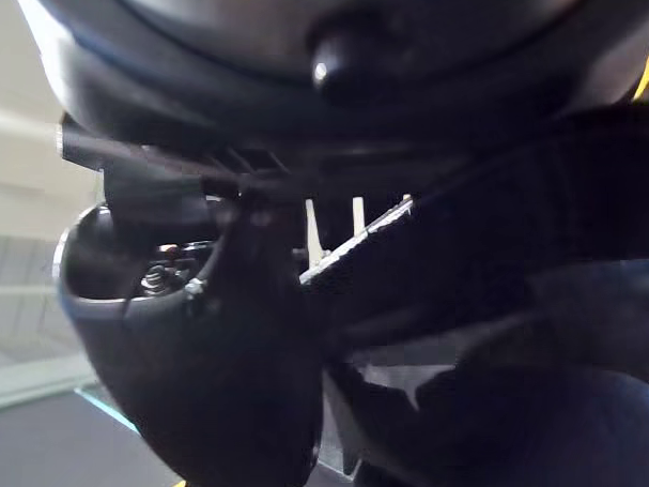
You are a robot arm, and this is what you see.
Question: Report the depth value at the surface at [543, 48]. Measure in millimetres. Return JSON.
Answer: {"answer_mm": 40}

Question: From where this photo was taken, how far away is the surface at [450, 255] (millimetres)? Return JSON.
Answer: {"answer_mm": 55}

Question: How far does the camera sit from the surface at [293, 460] (millimetres)? Return JSON.
Answer: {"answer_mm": 56}

Question: Tell me how far into the scene the surface at [96, 130] sits, measured from the camera. Measure in millimetres. Return JSON.
Answer: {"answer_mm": 50}

Question: What distance is the surface at [414, 90] from the camera at (millimetres)? Return JSON.
Answer: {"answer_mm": 44}

Question: Need depth of the surface at [217, 265] from the camera. Measure in millimetres. Return JSON.
Answer: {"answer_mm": 49}

Question: What's the distance to the surface at [491, 202] from the camera position (millimetres)? Return JSON.
Answer: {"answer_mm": 53}

